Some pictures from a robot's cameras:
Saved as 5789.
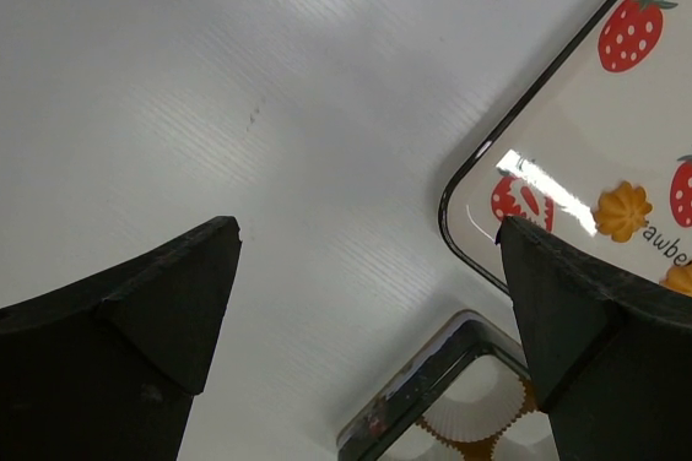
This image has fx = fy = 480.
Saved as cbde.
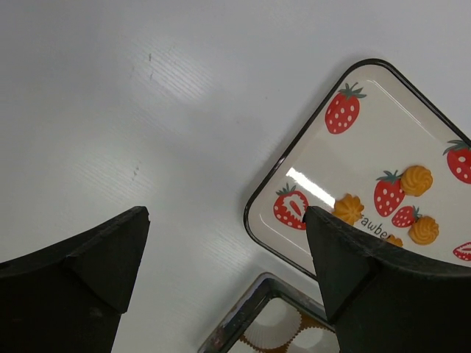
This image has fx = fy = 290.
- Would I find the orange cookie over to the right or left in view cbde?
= right
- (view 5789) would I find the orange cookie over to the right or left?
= right
